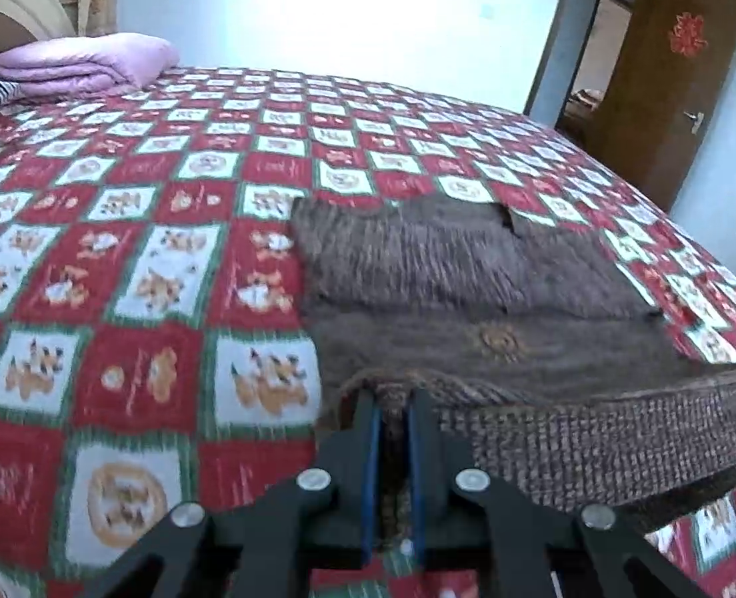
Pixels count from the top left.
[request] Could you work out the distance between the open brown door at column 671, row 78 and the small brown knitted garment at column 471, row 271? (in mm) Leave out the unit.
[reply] 2727
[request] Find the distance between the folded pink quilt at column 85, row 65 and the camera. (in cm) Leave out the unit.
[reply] 69.3
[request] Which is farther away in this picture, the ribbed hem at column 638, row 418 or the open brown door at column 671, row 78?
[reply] open brown door
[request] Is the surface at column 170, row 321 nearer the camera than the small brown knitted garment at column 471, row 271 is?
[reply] yes
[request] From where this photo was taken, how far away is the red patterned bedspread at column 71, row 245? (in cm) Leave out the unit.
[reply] 33.4
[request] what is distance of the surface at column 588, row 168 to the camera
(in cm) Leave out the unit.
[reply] 93.9
